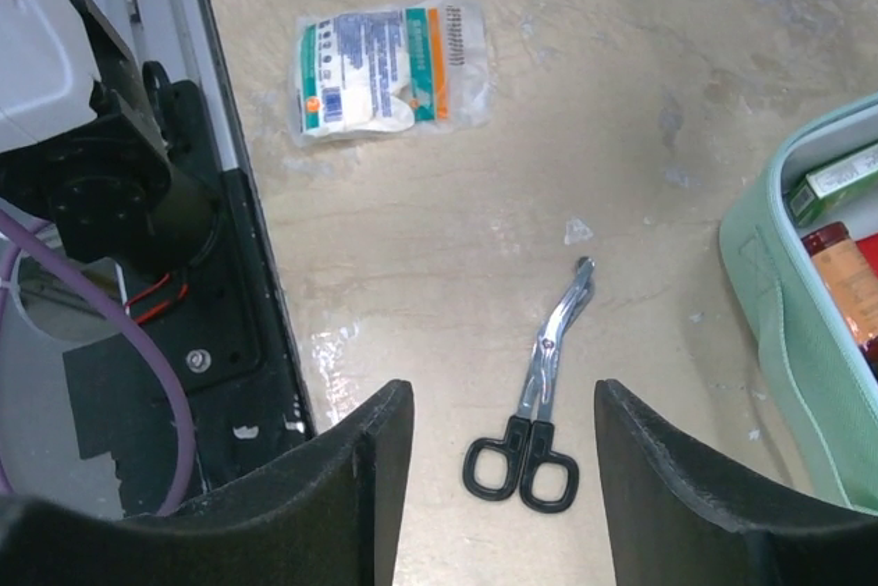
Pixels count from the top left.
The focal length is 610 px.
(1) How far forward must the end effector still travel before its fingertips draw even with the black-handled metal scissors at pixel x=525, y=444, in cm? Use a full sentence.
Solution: The gripper's remaining advance to be level with the black-handled metal scissors at pixel x=525, y=444 is 7.7 centimeters.
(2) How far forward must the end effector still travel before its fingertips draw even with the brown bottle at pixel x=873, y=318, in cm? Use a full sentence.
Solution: The gripper's remaining advance to be level with the brown bottle at pixel x=873, y=318 is 10.1 centimeters.
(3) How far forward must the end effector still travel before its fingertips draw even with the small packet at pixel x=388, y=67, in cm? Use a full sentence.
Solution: The gripper's remaining advance to be level with the small packet at pixel x=388, y=67 is 28.6 centimeters.
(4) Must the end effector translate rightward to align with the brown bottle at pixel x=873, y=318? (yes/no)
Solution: yes
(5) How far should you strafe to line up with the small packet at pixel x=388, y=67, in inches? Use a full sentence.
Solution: The arm's lateral step to align the jaws with the small packet at pixel x=388, y=67 is 2.9 inches left.
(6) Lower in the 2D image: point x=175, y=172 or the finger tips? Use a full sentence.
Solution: In the 2D image, the finger tips appear lower than point x=175, y=172.
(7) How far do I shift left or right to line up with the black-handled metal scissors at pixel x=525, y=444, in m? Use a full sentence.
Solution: The side offset from the fingertips to the black-handled metal scissors at pixel x=525, y=444 works out to 0.010 meters right.
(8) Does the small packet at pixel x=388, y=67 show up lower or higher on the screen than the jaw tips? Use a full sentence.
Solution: The small packet at pixel x=388, y=67 is higher in the picture.
